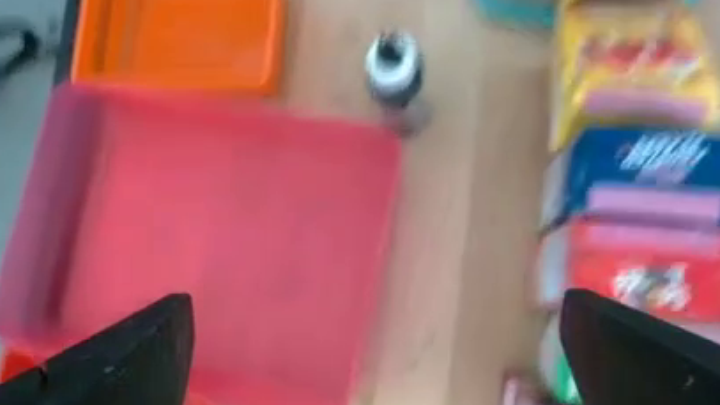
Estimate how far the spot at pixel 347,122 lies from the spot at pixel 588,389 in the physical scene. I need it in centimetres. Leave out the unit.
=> 26.6
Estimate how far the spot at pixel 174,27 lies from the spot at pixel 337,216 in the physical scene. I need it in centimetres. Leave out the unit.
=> 20.7
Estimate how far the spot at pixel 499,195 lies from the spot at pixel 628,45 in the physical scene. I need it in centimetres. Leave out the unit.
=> 11.9
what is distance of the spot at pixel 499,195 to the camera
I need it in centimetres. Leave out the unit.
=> 39.4
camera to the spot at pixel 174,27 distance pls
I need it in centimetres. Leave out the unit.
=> 45.4
